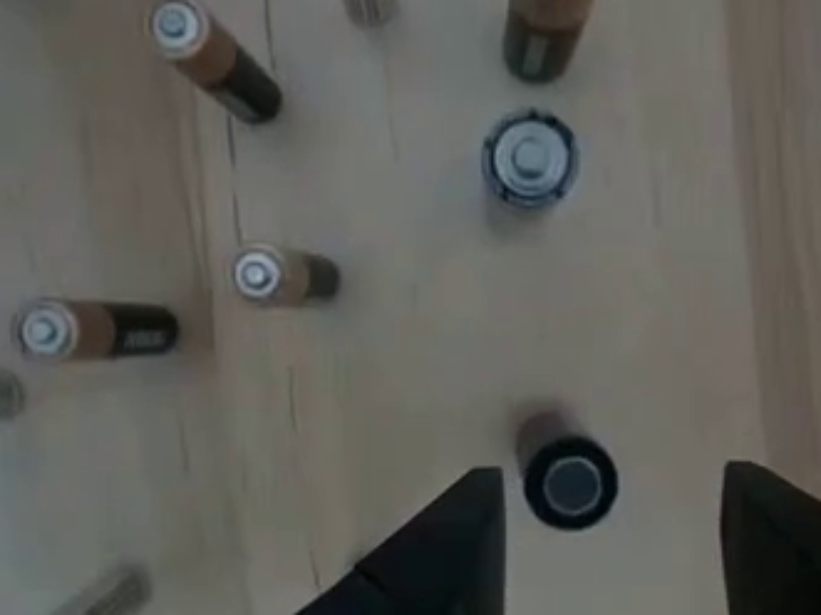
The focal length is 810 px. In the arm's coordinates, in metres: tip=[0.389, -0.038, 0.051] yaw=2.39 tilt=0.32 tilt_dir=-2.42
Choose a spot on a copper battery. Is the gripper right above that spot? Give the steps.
Copper battery: at (544, 11)
Going straight down, the gripper lands at: (591, 491)
Gap right in the picture ~ -0.007 m
Gap up in the picture ~ 0.072 m
Picture right, in the arm's axes = (cos(yaw), sin(yaw)) = (cos(2.39), sin(2.39)) = (-0.731, 0.683)
Picture up, in the arm's axes = (-sin(yaw), cos(yaw)) = (-0.683, -0.731)
Move = gap right * picture right + gap up * picture up = -0.007 * (-0.731, 0.683) + 0.072 * (-0.683, -0.731) = (-0.044, -0.057) m
Target = tip + move = (0.389, -0.038) + (-0.044, -0.057) = (0.345, -0.095) m
Length of the move = sqrt((-0.044)**2 + (-0.057)**2) = 0.072 m
Lined up (within 0.02 m)? 0.072 >= 0.02, so no
